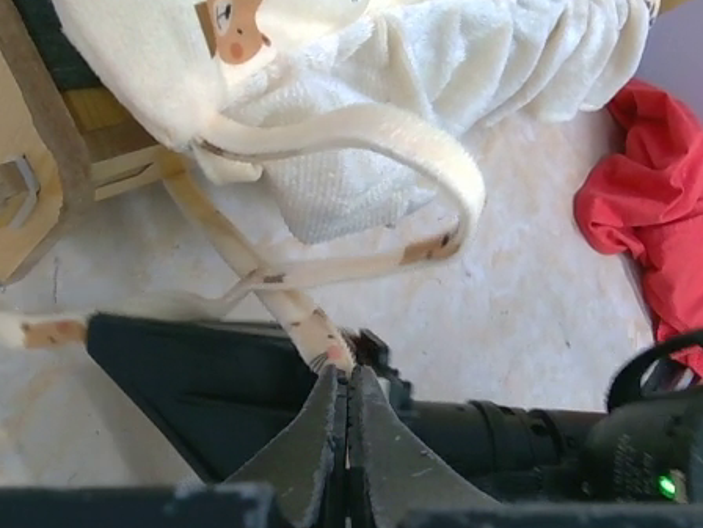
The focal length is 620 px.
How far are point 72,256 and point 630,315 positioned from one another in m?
0.470

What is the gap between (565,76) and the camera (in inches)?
15.49

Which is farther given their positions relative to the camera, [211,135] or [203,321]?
[203,321]

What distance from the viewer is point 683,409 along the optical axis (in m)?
0.142

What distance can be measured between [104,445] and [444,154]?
191mm

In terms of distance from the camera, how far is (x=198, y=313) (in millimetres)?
209

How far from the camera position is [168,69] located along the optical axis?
0.460 feet

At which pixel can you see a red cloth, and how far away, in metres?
(675, 225), 0.543 metres

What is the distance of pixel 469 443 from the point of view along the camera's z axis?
0.191 metres

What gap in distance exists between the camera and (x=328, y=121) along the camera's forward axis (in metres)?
0.139

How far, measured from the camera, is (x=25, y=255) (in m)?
0.197

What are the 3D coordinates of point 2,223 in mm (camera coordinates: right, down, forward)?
(-106, -12, 185)

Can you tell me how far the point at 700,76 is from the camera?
2.125 feet

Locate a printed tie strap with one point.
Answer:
[294,304]

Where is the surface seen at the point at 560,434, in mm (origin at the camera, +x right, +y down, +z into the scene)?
(69, 56, 199)

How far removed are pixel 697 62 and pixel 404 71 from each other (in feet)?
1.828

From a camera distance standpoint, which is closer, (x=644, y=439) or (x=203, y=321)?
(x=644, y=439)

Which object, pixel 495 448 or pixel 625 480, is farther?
pixel 495 448

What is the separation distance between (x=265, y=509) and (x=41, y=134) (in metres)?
0.146
